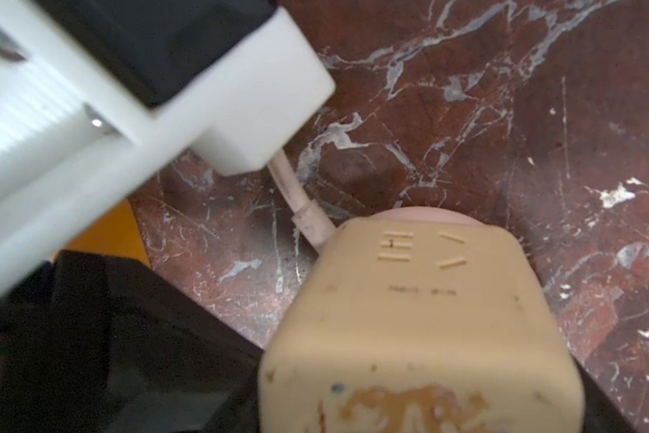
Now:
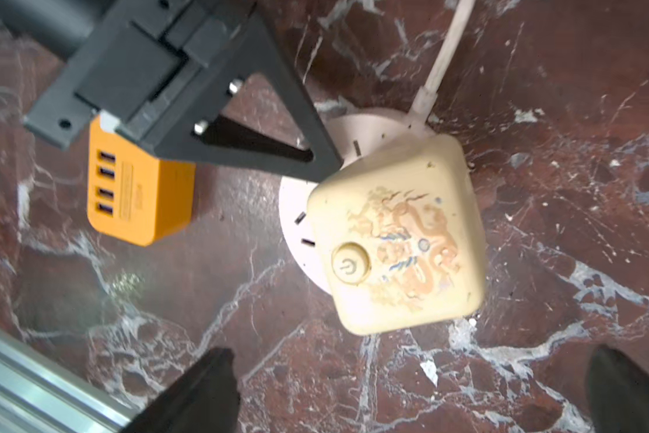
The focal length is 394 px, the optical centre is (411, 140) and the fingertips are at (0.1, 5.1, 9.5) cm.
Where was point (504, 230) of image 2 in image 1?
[645, 352]
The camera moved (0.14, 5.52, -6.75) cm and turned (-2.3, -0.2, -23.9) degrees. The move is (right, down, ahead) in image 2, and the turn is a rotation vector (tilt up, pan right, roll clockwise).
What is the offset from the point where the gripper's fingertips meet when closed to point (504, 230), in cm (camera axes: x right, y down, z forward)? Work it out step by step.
Match in image 1: (645, 352)
Lens distortion: small
With the camera's turn undone = (645, 352) rotated by (2.3, 0.2, 23.9) degrees = (541, 407)
Disparity in y = 407 - 230 = 177 px
Pixels from centre = 407 - 140 = 267 px
Depth = (focal length * move down - pixels from centre * move ahead) / disparity = (394 * 5.52 - 267 * (-6.75)) / 177 = (2174.88 - (-1802.25)) / 177 = 3977.13 / 177 = 22.5 cm
Right of the camera: about 5.3 cm
Down from the camera: about 4.8 cm
Offset = (right, down, depth) - fingertips = (5.3, 4.8, 22.5) - (0.1, 5.1, 9.5) = (5.2, -0.3, 13.0) cm
Between the fingers? no
